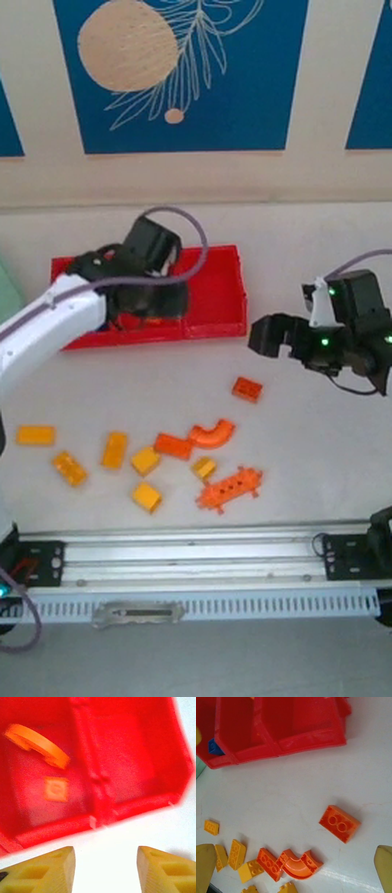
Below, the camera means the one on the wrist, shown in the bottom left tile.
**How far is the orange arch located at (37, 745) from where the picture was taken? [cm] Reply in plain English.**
It's about 19.2 cm away.

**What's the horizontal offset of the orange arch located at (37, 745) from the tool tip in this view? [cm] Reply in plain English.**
About 8.1 cm left, I think.

